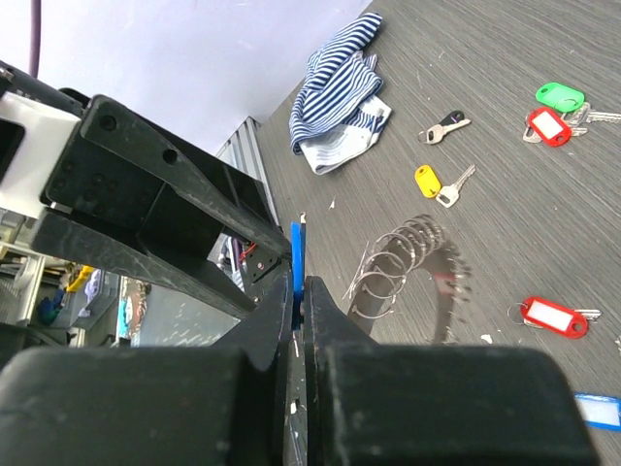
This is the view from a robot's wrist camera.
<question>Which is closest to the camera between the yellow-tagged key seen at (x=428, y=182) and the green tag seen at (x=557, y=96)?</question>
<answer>the green tag</answer>
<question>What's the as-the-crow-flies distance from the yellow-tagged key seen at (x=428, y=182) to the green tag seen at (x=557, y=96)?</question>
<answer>5.8 inches</answer>
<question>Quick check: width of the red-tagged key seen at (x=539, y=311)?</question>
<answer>0.8 inches</answer>
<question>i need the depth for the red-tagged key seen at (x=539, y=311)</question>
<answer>12.3 inches</answer>
